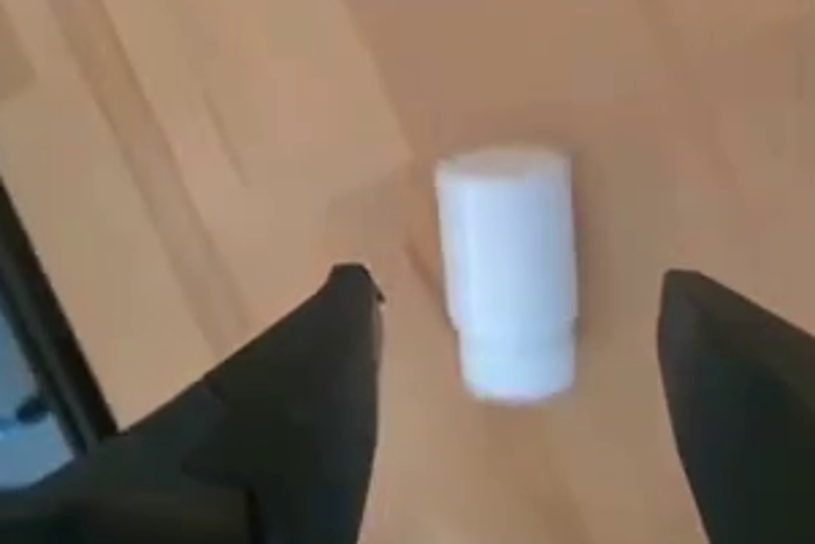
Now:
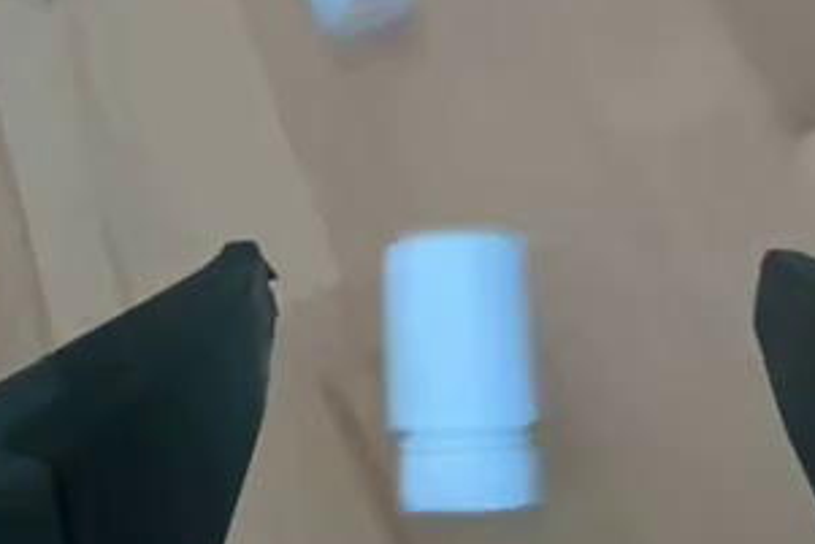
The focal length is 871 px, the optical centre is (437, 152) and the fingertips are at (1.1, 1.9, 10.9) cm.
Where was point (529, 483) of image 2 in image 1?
[569, 369]
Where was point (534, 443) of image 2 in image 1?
[574, 335]
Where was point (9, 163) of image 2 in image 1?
[115, 32]
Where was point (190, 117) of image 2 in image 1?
out of view
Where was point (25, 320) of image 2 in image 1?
[163, 171]
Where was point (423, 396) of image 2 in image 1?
[479, 310]
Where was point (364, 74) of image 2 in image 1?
out of view
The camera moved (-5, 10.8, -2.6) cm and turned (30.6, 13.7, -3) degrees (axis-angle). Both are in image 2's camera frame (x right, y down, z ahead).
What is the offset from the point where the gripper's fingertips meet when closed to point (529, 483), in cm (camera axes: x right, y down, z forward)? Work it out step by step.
In image 1: (569, 369)
Lens distortion: small
Without the rotation = (569, 369) rotated by (-30.6, -13.7, 3) degrees = (332, 1011)
Parallax in y = 1011 − 483 = 528 px
Pixels from centre = 1011 − 152 = 859 px
Depth = (focal length × move down − pixels from centre × move ahead) ÷ parallax = (871 × 10.8 − 859 × (-2.6)) ÷ 528 = (9406.8 − (-2233.4)) ÷ 528 = 11640.2 ÷ 528 = 22.0 cm
Right of the camera = (x − centre x) × depth ÷ focal length = (529 − 437) × 22.0 ÷ 871 = 2.3 cm
Down from the camera = (y − centre y) × depth ÷ focal length = (483 − 152) × 22.0 ÷ 871 = 8.4 cm
From the fingertips = (right, down, depth) − fingertips = (2.3, 8.4, 22.0) − (1.1, 1.9, 10.9) = (1.2, 6.5, 11.1) cm
Would closing now pinch that exact spot? no
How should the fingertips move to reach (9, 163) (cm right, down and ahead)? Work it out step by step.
In image 1: (115, 32)
Lens distortion: small
Without the rotation = (115, 32) rotated by (-30.6, -13.7, 3) degrees = (-196, 509)
Parallax in y = 509 − 163 = 346 px
Pixels from centre = 509 − 152 = 357 px
Depth = (focal length × move down − pixels from centre × move ahead) ÷ parallax = (871 × 10.8 − 357 × (-2.6)) ÷ 346 = (9406.8 − (-928.2)) ÷ 346 = 10335 ÷ 346 = 29.9 cm
Right of the camera = (x − centre x) × depth ÷ focal length = (9 − 437) × 29.9 ÷ 871 = -14.7 cm
Down from the camera = (y − centre y) × depth ÷ focal length = (163 − 152) × 29.9 ÷ 871 = 0.4 cm
From the fingertips = (right, down, depth) − fingertips = (-14.7, 0.4, 29.9) − (1.1, 1.9, 10.9) = (-15.8, -1.5, 19.0) cm
Would closing now pinch that exact spot? no
